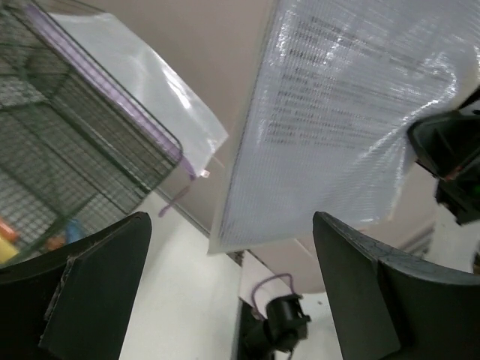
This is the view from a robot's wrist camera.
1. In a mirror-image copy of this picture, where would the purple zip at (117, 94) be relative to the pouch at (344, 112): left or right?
Right.
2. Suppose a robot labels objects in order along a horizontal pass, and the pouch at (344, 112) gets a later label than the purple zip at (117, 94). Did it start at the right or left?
Left.
